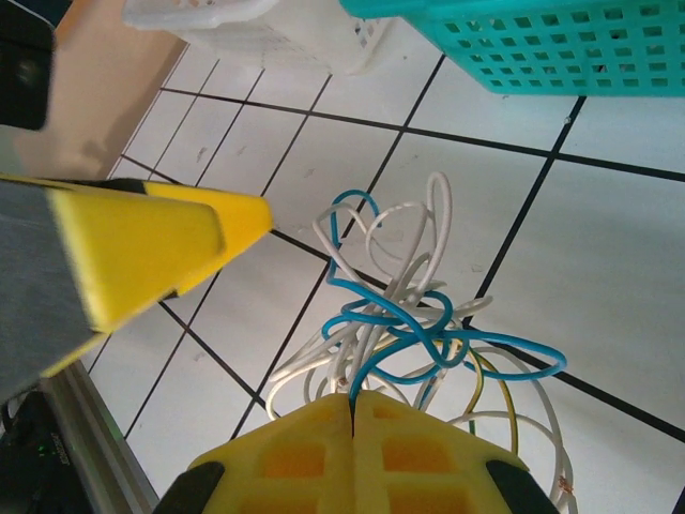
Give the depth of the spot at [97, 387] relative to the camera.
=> 37.9 centimetres.
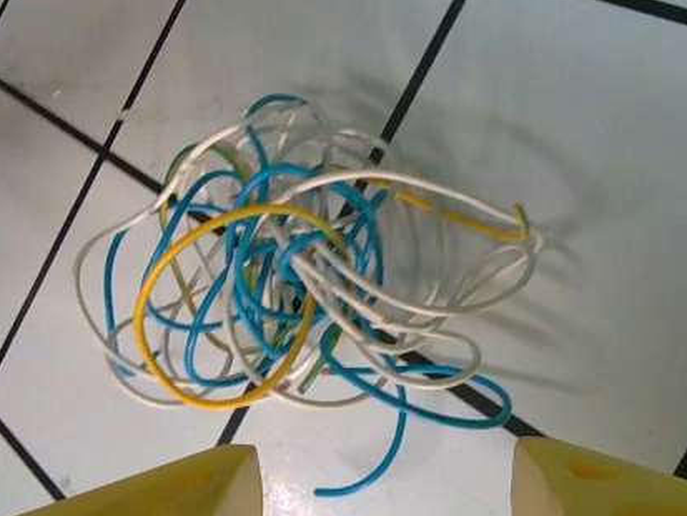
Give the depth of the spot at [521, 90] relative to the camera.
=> 16.0 centimetres.
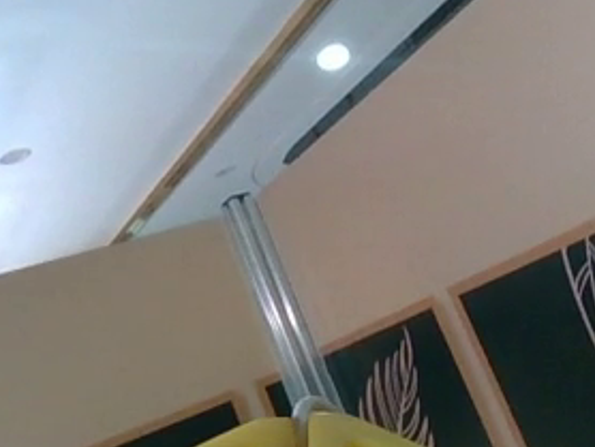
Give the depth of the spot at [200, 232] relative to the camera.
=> 100.7 centimetres.
